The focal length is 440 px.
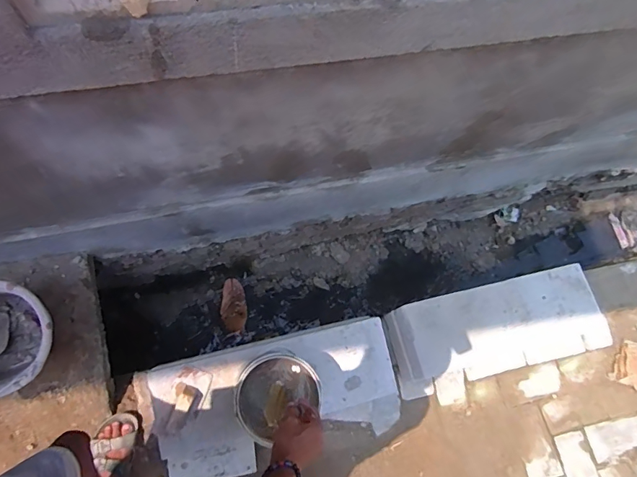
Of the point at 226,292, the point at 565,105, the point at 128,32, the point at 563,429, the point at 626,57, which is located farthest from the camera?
the point at 226,292

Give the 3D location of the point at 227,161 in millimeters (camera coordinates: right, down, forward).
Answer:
(-189, -159, 917)

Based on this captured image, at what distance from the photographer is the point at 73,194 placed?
34.78 inches

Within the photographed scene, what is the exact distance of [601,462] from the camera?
128.1 cm

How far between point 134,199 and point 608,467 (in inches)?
57.74

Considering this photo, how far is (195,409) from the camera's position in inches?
39.67

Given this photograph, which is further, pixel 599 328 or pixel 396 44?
pixel 599 328

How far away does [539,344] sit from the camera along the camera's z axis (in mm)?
1303

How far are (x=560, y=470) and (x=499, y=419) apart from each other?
0.209 m

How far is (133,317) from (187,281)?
8.30 inches

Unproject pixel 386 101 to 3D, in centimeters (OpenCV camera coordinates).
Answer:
(12.8, -25.9, 84.3)

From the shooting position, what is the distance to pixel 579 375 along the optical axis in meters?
1.363

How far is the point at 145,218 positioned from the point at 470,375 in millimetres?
1009

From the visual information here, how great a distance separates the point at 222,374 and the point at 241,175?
46.6 centimetres

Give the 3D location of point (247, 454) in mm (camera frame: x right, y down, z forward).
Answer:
(-186, 567, 1161)

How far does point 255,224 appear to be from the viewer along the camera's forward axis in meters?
1.232

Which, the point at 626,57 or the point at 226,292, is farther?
the point at 226,292

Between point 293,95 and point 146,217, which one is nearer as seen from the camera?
point 293,95

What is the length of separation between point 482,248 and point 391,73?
1.197m

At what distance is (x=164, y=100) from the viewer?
2.211 feet

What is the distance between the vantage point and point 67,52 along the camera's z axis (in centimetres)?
53.9

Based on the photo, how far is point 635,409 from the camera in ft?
4.409

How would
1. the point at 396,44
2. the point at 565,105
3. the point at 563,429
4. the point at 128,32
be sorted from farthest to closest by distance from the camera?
1. the point at 563,429
2. the point at 565,105
3. the point at 396,44
4. the point at 128,32
